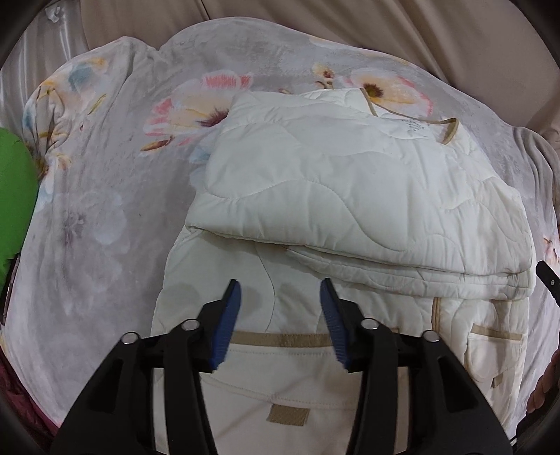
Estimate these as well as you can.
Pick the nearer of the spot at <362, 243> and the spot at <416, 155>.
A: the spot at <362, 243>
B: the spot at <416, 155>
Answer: A
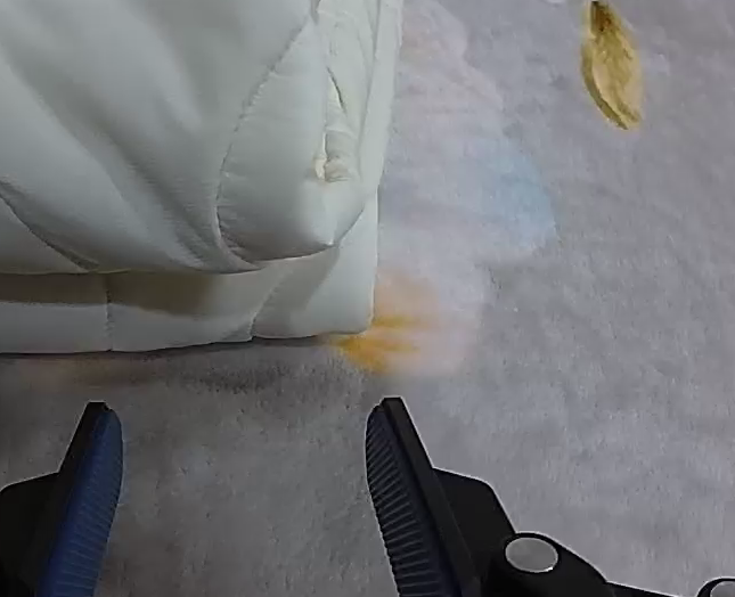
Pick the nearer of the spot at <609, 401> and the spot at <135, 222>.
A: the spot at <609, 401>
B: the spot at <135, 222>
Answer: B
